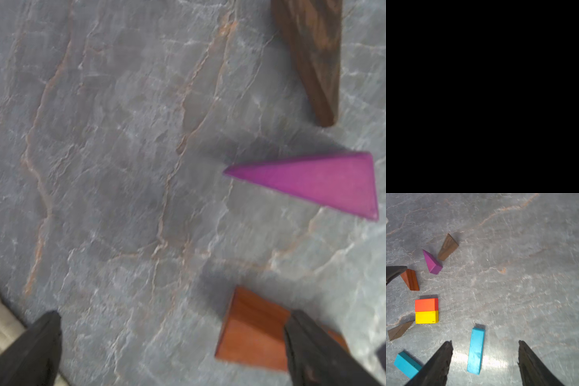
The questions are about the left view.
### Which direction, left or right, aligns the end effector with the purple wedge at x=318, y=185?
right

### If we only count the gripper's forward direction, how far is the purple wedge at x=318, y=185 from the fingertips?
~35 millimetres

### I want to touch the red-brown wedge at x=253, y=330. How should I move, in my own frame?
40 millimetres right, 30 millimetres down and 19 millimetres forward

### you need to point at the purple wedge at x=318, y=185 - up or down in your camera picture?
up

